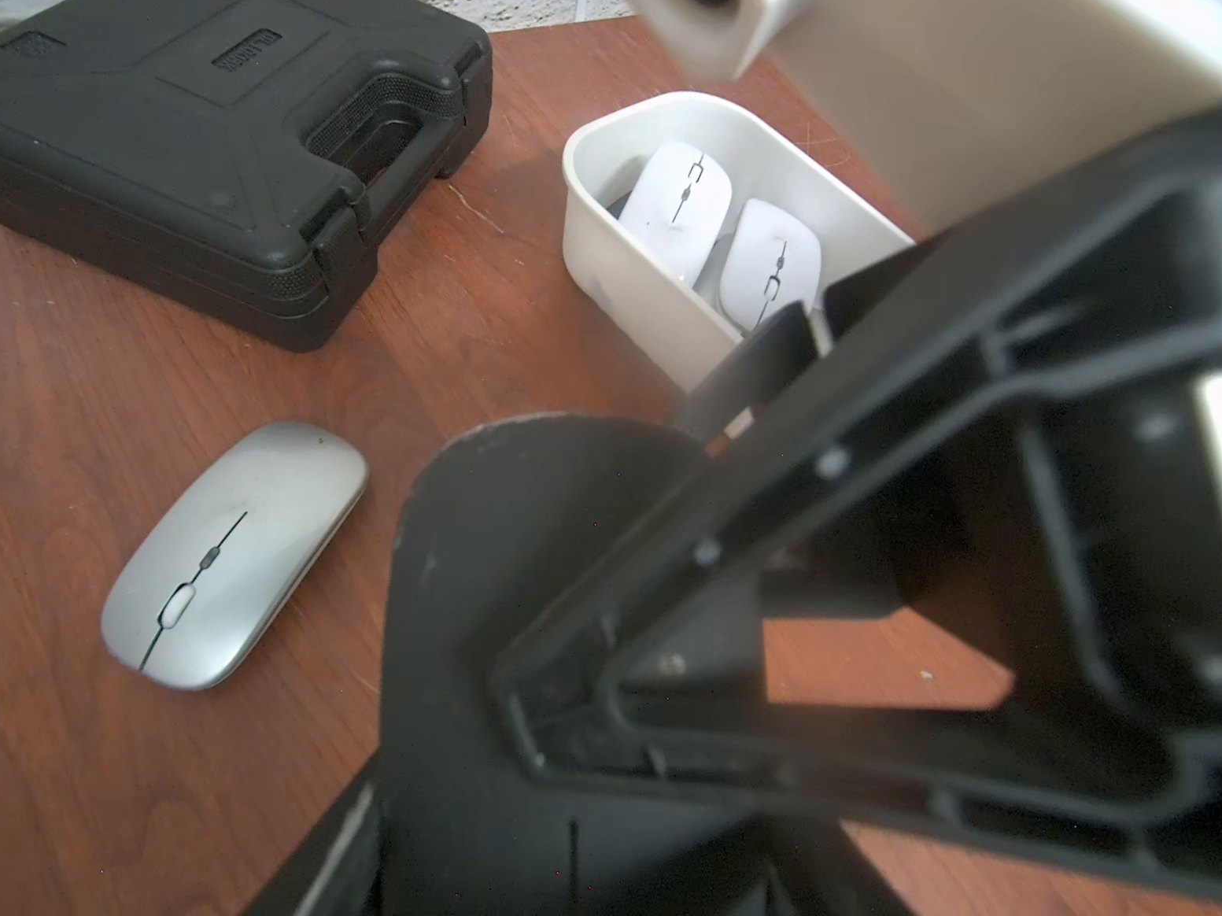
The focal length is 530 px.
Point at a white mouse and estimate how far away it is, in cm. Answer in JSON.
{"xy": [674, 212], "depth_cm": 30.4}
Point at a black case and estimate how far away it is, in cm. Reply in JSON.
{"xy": [207, 127], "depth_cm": 24.1}
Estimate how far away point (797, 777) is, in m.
0.058
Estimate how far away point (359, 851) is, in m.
0.069
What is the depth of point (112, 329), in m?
0.261
